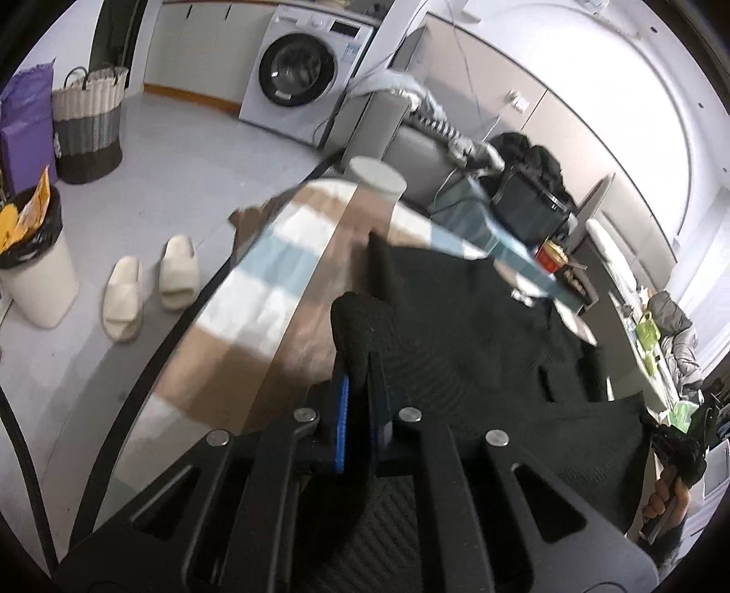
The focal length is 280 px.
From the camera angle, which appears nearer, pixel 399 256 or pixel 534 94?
pixel 399 256

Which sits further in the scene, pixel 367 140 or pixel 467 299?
pixel 367 140

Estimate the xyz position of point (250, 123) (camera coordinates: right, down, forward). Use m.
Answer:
(-0.847, -1.320, 1.855)

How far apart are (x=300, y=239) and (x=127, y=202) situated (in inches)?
46.58

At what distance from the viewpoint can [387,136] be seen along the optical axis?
5.004 feet

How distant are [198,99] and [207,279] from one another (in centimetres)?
219.6

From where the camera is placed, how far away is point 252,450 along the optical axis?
0.216ft

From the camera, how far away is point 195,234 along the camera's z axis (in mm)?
977

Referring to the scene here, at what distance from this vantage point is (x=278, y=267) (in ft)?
0.928

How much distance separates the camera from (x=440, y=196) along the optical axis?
1606 millimetres

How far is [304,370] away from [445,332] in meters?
0.164

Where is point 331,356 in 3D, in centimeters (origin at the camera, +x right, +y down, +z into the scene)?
(-2.2, 5.8, 24.1)

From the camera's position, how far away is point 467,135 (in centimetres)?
211.0

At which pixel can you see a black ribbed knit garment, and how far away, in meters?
[479, 319], 0.352 meters

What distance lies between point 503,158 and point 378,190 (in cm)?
115.2

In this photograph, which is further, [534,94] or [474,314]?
[534,94]

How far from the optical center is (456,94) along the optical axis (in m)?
1.891

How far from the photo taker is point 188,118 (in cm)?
163.4

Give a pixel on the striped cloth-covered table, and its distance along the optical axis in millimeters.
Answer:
(256, 292), 253 millimeters
